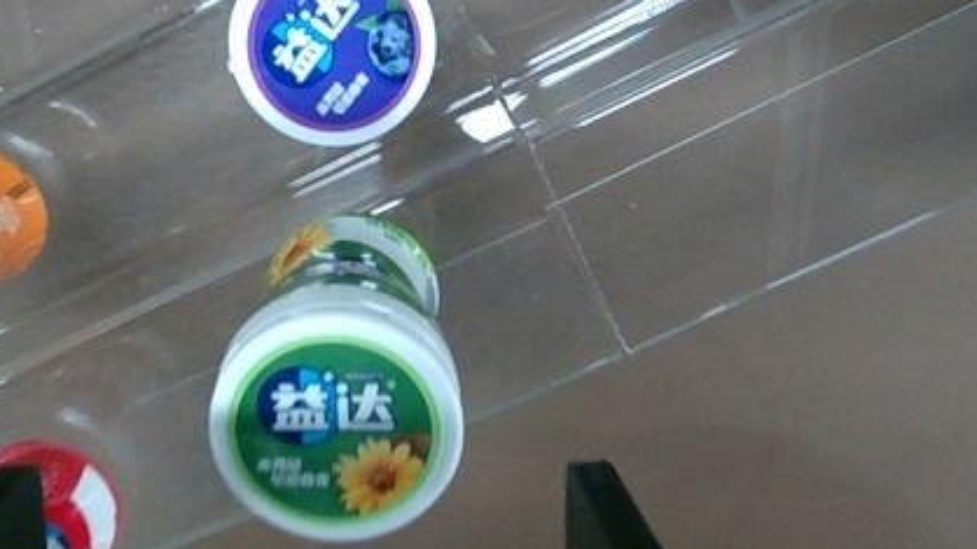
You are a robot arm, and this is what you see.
Robot, how far forward along the gripper's pointing direction is the green gum @ (340, 409) from your fingertips (inches)?
1.4 inches.

